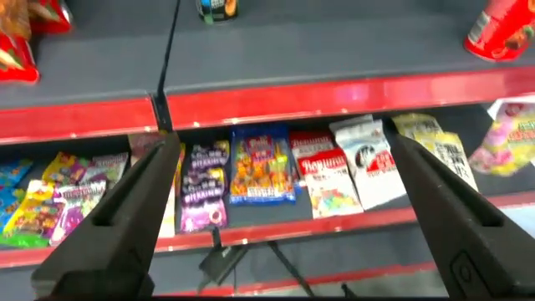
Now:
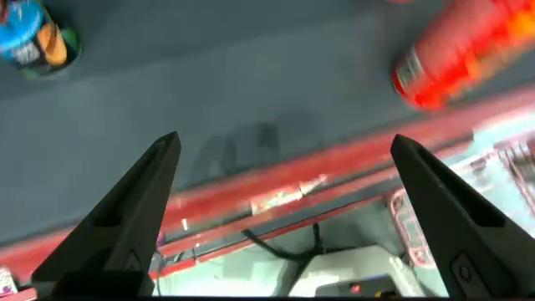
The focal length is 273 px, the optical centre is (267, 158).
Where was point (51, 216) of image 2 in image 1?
[212, 80]
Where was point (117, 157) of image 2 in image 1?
[258, 60]
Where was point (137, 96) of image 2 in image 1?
[274, 36]
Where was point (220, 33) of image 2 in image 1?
[331, 15]
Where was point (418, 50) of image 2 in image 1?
[486, 10]
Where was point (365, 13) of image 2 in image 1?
[437, 13]
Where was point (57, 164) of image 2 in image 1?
[218, 59]
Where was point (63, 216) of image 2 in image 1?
[219, 80]
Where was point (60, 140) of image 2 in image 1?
[222, 50]
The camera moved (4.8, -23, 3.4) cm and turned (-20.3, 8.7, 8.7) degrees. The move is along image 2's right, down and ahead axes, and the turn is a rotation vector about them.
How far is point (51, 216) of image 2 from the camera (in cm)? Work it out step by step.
Same point in image 1: (212, 80)
Lens distortion: small
Corrected for the turn = (212, 80) rotated by (20.3, -8.7, -8.7) degrees = (129, -34)
Parallax in y = -34 - 216 = -250 px
Pixels from centre = -34 - 158 = -192 px
Depth = (focal length * move down - pixels from centre * move ahead) / parallax = (273 * (-23) - (-192) * 3.4) / (-250) = (-6279 - (-652.8)) / (-250) = -5626.2 / (-250) = 22.5 cm
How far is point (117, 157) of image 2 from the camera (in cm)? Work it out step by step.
Same point in image 1: (258, 60)
Lens distortion: small
Corrected for the turn = (258, 60) rotated by (20.3, -8.7, -8.7) degrees = (181, -69)
Parallax in y = -69 - 157 = -226 px
Pixels from centre = -69 - 158 = -227 px
Depth = (focal length * move down - pixels from centre * move ahead) / parallax = (273 * (-23) - (-227) * 3.4) / (-226) = (-6279 - (-771.8)) / (-226) = -5507.2 / (-226) = 24.4 cm
